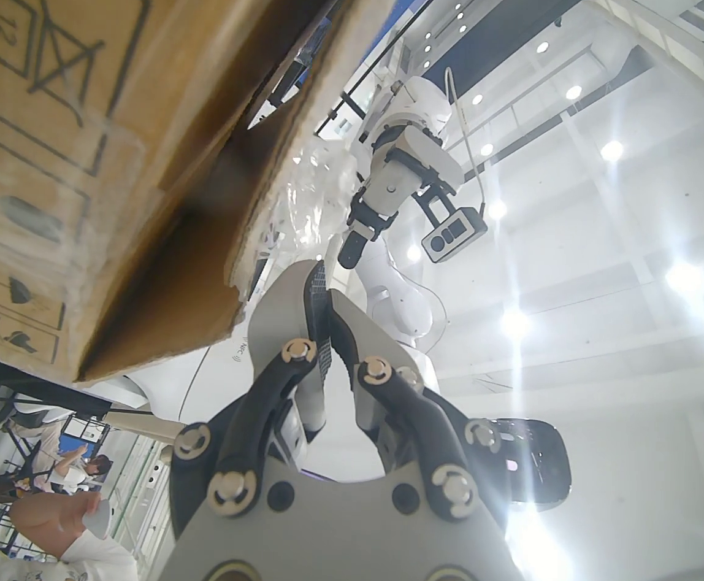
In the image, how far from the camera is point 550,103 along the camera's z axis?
4.376 metres

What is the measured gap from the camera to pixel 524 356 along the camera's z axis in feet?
13.909

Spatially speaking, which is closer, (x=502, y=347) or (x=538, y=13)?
(x=538, y=13)

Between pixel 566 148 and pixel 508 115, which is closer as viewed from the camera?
pixel 566 148

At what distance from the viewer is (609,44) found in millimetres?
3774

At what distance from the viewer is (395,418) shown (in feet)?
0.252

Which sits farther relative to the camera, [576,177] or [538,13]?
[576,177]

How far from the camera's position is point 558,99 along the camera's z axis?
4.295m

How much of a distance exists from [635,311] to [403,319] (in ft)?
14.188

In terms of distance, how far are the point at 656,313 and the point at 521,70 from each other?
4.275 m

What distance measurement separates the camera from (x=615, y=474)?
2.996 m

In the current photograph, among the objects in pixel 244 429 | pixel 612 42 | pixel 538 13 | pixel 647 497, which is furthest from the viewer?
pixel 612 42

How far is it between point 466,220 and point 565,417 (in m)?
4.536

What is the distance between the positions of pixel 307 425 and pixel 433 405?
42mm

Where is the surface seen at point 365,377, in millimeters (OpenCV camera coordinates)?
(4, 25, 85)

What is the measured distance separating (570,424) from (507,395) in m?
0.826

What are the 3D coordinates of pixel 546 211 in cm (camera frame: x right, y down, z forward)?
(294.8, -120.1, 442.4)

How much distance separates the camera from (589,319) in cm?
378.8

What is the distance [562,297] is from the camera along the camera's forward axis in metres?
4.050

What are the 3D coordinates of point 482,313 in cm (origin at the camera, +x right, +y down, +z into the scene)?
(209.0, 36.2, 471.0)

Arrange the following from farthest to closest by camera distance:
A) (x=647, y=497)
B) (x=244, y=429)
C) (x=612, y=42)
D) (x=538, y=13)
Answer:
1. (x=612, y=42)
2. (x=647, y=497)
3. (x=538, y=13)
4. (x=244, y=429)

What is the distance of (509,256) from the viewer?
468.8cm

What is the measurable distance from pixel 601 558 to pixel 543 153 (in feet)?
17.171
